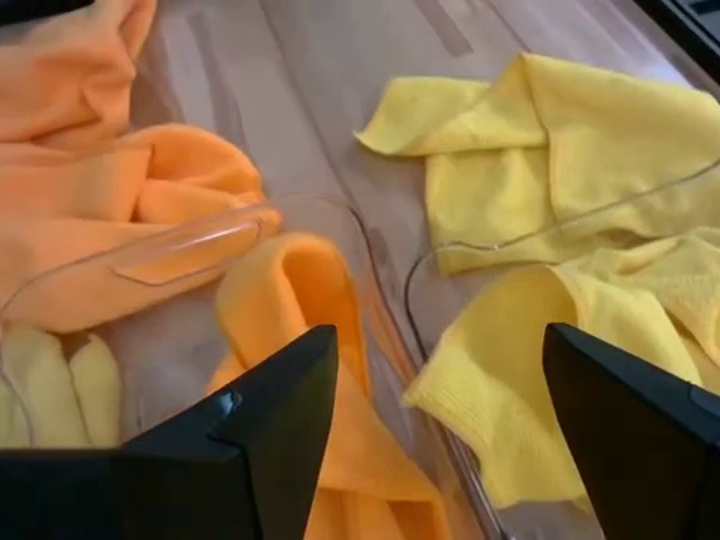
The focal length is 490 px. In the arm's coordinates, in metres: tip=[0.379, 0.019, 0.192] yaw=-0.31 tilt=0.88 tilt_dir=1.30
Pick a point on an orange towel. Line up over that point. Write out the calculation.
Orange towel: at (284, 293)
Spot straight below the gripper: (443, 434)
Offset right in the picture ~ -0.072 m
Offset up in the picture ~ 0.064 m
Picture right, in the arm's axes = (cos(yaw), sin(yaw)) = (cos(-0.31), sin(-0.31)) = (0.952, -0.305)
Picture up, in the arm's axes = (-sin(yaw), cos(yaw)) = (0.305, 0.952)
Move = offset right * picture right + offset up * picture up = -0.072 * (0.952, -0.305) + 0.064 * (0.305, 0.952) = (-0.049, 0.083) m
Goal = tip + move = (0.379, 0.019) + (-0.049, 0.083) = (0.330, 0.102) m
Length of the move = sqrt((-0.049)**2 + 0.083**2) = 0.096 m
Lined up to begin with (within 0.02 m)? 0.096 >= 0.02, so no
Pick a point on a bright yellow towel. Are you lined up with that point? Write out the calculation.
Bright yellow towel: at (54, 411)
Spot straight below the gripper: (443, 434)
Offset right in the picture ~ -0.213 m
Offset up in the picture ~ 0.024 m
Picture right, in the arm's axes = (cos(yaw), sin(yaw)) = (cos(-0.31), sin(-0.31)) = (0.952, -0.305)
Picture up, in the arm's axes = (-sin(yaw), cos(yaw)) = (0.305, 0.952)
Move = offset right * picture right + offset up * picture up = -0.213 * (0.952, -0.305) + 0.024 * (0.305, 0.952) = (-0.195, 0.088) m
Goal = tip + move = (0.379, 0.019) + (-0.195, 0.088) = (0.184, 0.107) m
Length of the move = sqrt((-0.195)**2 + 0.088**2) = 0.214 m
Lined up (within 0.02 m)? 0.214 >= 0.02, so no
